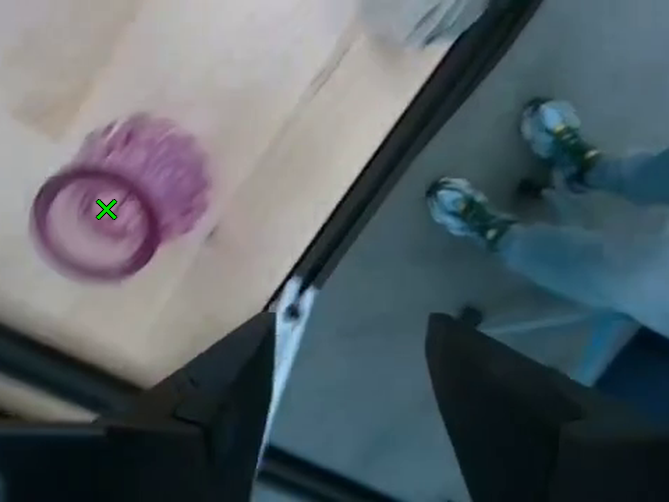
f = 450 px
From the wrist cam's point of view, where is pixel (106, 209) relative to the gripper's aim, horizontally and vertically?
left by 7.6 cm / up by 2.0 cm

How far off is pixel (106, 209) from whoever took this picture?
14.0 cm

